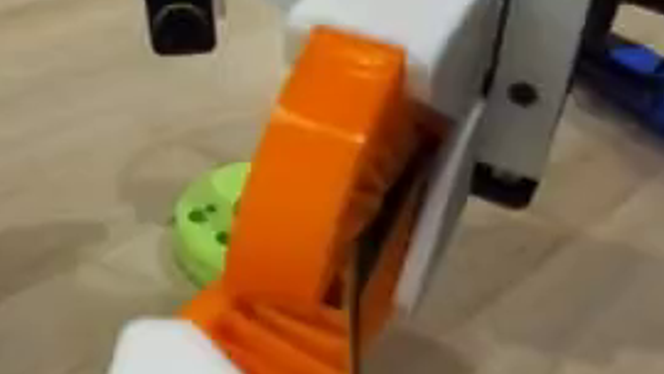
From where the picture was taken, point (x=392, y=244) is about 20 cm away.
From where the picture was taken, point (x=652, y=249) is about 47 cm away.
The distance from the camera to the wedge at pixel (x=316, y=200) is 14 cm.
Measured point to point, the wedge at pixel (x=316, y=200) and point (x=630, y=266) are 36 cm apart.
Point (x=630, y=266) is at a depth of 46 cm.
